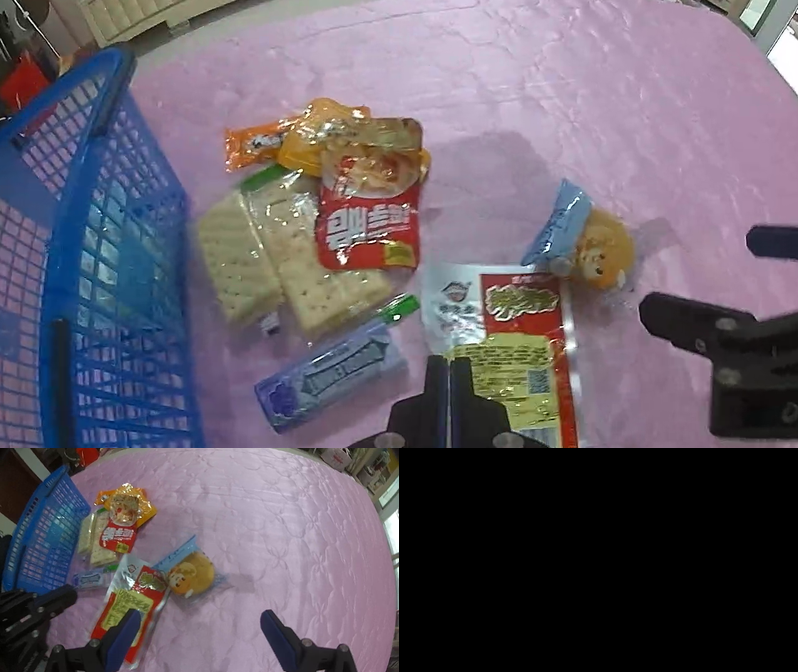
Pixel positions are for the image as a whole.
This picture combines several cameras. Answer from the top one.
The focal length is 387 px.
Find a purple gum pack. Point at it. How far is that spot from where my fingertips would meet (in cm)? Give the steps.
Where the fingertips would meet: at (444, 365), depth ≈ 13.1 cm
Purple gum pack: at (330, 376), depth ≈ 16.3 cm
Forward = object depth - fingertip depth = 16.3 - 13.1 = 3.2 cm
Right of the fingertips ≈ -5.1 cm
Down from the fingertips ≈ 1.5 cm
Straight-line distance = √(forward² + right² + down²) = √(3.2² + (-5.1)² + 1.5²) = 6.2 cm
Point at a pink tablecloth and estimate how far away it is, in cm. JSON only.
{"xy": [564, 95], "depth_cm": 25.4}
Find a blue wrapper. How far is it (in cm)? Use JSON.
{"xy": [590, 246], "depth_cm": 18.8}
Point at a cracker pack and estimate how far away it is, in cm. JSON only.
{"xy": [290, 259], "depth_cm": 17.8}
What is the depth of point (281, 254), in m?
0.179
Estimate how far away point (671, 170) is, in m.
0.231
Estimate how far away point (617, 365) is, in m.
0.178
